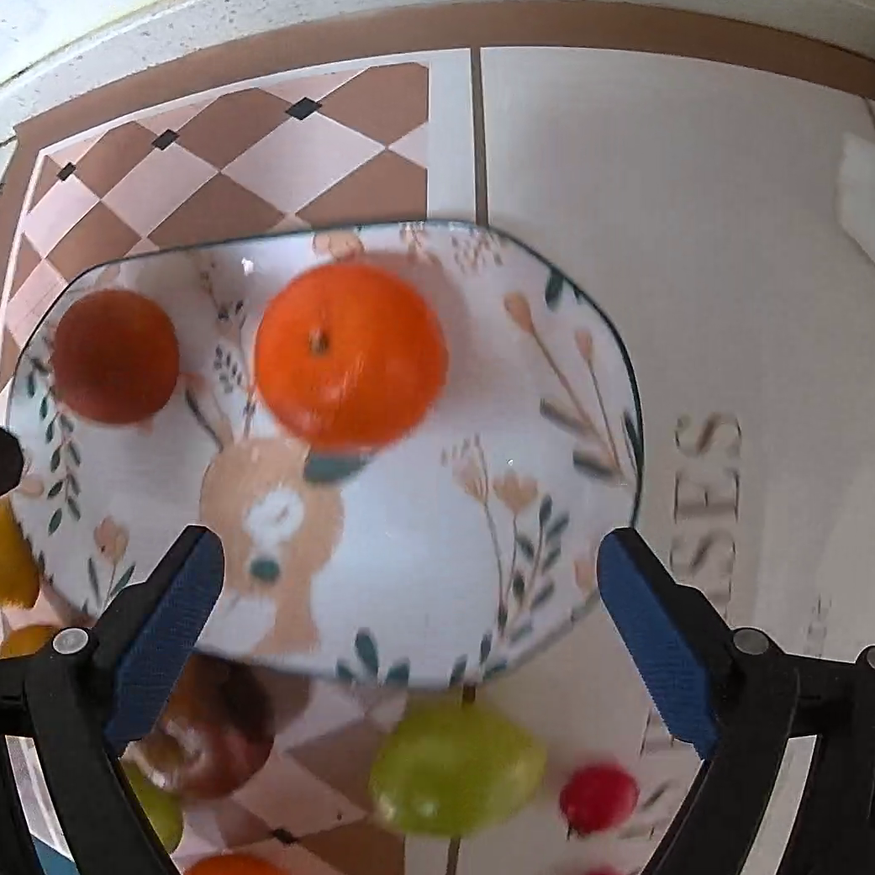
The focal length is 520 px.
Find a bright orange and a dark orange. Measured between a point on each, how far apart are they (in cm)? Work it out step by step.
Bright orange: pixel (349, 353), depth: about 14.6 cm
Dark orange: pixel (115, 345), depth: about 16.5 cm
Gap across the image: about 8.9 cm
Depth gap = 16.5 - 14.6 = 1.9 cm
Distance = sqrt(gap across the image^2 + depth gap^2) = sqrt(8.9^2 + 1.9^2) = 9.1 cm
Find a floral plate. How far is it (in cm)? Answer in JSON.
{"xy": [428, 561], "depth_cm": 18.1}
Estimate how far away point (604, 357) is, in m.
0.160
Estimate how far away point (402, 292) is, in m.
0.152
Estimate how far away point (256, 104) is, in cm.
23.1
